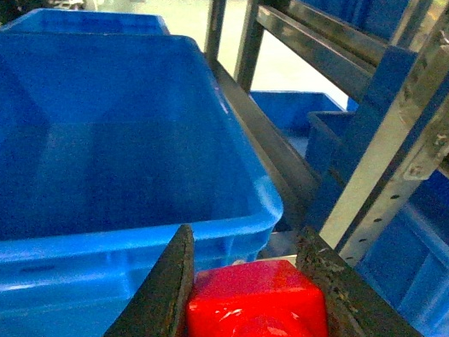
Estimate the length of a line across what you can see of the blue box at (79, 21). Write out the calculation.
Actual span ≈ 35.0 cm
Opposite edges: (15, 20), (164, 23)
Span in the image = √((164 - 15)² + (23 - 20)²) = 149 px
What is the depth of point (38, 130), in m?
0.597
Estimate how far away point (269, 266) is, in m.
0.089
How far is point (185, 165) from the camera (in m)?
0.555
